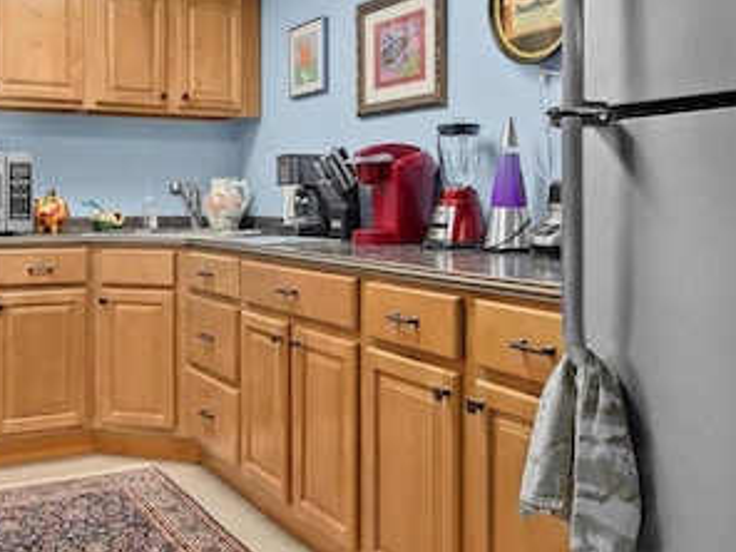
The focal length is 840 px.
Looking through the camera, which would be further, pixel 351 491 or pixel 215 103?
pixel 215 103

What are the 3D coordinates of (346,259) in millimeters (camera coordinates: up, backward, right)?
(48, -2309, -63)

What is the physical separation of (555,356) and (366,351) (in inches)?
28.5

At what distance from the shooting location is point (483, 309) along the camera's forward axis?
6.02 feet

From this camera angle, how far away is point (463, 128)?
2764mm

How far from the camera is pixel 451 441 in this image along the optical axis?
1.96 m

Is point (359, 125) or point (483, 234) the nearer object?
point (483, 234)

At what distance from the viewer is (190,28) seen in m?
4.06

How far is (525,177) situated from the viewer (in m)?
2.67

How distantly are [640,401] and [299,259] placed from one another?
5.14 ft

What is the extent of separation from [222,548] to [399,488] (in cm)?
78

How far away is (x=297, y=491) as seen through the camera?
264 centimetres

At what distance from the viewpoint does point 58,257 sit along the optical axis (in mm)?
3479

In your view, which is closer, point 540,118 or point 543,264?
point 543,264

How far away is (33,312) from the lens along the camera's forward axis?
11.3 ft

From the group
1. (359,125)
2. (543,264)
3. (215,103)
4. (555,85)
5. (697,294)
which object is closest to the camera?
(697,294)

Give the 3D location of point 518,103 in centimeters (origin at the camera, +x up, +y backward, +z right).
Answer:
(56, -272, 48)

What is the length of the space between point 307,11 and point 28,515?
2.44m

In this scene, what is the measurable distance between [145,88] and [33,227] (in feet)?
2.80

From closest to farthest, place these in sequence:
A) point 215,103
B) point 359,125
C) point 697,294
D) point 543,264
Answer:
1. point 697,294
2. point 543,264
3. point 359,125
4. point 215,103

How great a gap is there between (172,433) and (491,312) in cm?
211

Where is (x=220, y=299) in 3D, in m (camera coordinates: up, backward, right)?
(-0.09, -3.13, -0.56)

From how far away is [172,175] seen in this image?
438 centimetres
